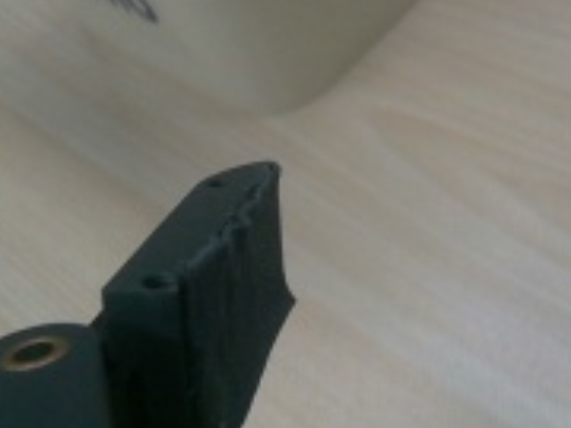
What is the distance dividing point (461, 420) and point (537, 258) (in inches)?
1.94

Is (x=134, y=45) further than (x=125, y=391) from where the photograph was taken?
Yes

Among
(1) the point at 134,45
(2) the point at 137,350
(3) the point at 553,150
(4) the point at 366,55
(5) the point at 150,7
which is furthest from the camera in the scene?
(1) the point at 134,45

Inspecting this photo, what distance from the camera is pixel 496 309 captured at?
18.4cm

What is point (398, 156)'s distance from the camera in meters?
0.221

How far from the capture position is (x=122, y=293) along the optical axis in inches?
2.82

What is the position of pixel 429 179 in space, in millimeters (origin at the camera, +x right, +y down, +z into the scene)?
(45, -11, 213)

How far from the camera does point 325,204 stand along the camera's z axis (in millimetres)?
221

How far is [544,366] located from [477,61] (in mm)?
110

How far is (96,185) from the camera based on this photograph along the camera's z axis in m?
0.259

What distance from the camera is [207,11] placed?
20.8 centimetres

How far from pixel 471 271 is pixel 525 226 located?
0.069 ft

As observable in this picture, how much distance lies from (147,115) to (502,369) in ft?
0.532

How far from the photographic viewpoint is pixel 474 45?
236mm

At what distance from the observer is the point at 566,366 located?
6.70 inches

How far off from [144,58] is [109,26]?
0.017m

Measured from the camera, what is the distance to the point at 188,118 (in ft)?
0.861

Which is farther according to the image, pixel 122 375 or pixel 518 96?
pixel 518 96

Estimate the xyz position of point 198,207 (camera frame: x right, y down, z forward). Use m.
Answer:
(-0.010, -0.001, 0.089)

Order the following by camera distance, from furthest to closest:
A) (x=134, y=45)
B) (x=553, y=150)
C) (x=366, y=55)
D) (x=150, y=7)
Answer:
1. (x=134, y=45)
2. (x=366, y=55)
3. (x=150, y=7)
4. (x=553, y=150)

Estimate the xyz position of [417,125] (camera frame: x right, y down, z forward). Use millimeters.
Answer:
(44, -29, 225)

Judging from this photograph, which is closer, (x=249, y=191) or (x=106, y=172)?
(x=249, y=191)

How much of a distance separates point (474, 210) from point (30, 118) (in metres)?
0.182
